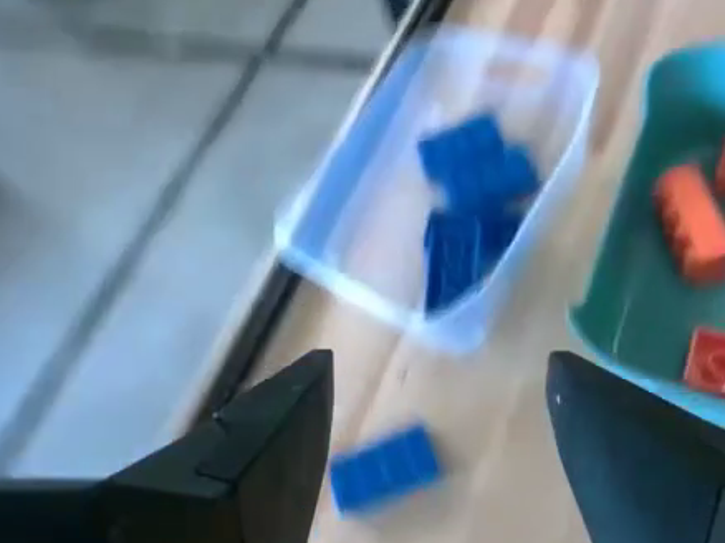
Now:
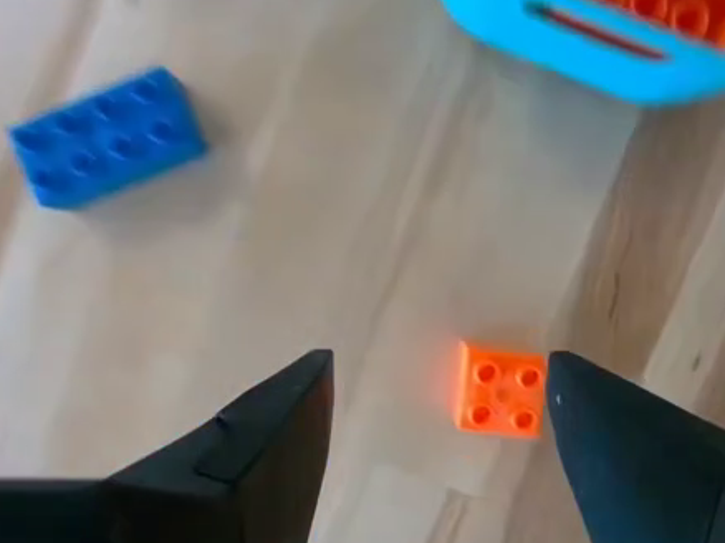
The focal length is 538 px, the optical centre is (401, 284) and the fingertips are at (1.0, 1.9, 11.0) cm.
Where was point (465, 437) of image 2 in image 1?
out of view
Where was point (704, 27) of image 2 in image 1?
out of view
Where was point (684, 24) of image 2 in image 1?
out of view
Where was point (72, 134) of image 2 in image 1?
[365, 467]
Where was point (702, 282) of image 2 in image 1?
out of view
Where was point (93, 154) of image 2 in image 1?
[377, 479]
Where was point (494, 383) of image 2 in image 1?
out of view
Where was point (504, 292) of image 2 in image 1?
out of view
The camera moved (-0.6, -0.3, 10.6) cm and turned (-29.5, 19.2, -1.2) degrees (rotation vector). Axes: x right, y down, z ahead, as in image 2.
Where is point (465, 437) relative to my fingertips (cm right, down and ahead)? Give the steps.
Same point in image 1: out of view, so can't triangulate
Depth ≈ 22.4 cm
Right of the camera = (x − centre x) × depth / focal length = (465 − 401) × 22.4 / 538 = 2.7 cm
Down from the camera = (y − centre y) × depth / focal length = (437 − 284) × 22.4 / 538 = 6.4 cm
Offset = (right, down, depth) − fingertips = (2.7, 6.4, 22.4) − (1.0, 1.9, 11.0) = (1.7, 4.5, 11.4) cm
Between the fingers? no
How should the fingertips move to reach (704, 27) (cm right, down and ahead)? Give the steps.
Same point in image 1: out of view, so can't triangulate
Depth ≈ 18.8 cm
Right of the camera ≈ 10.7 cm
Down from the camera ≈ -9.1 cm
Offset = (right, down, depth) − fingertips = (10.7, -9.1, 18.8) − (1.0, 1.9, 11.0) = (9.7, -11.0, 7.8) cm
Between the fingers? no
